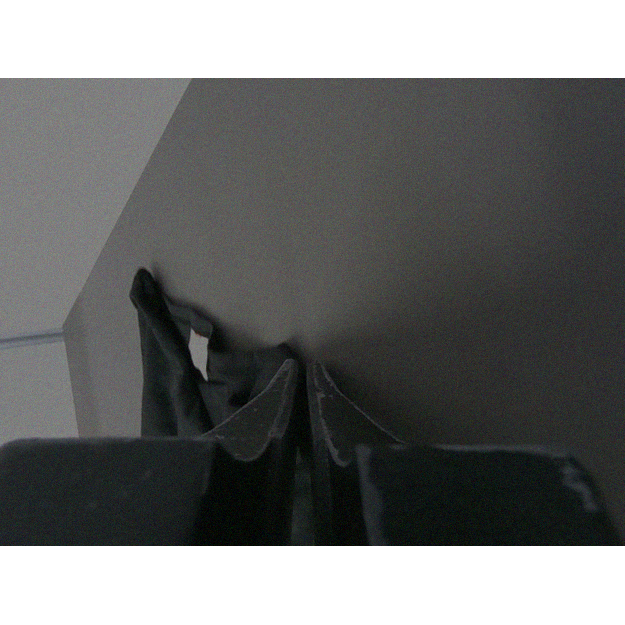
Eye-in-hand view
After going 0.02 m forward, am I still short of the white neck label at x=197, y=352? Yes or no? Yes
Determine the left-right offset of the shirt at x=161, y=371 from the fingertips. 0.108 m left
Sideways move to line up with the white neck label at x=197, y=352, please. 0.068 m left
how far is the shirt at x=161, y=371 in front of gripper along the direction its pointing ~0.070 m
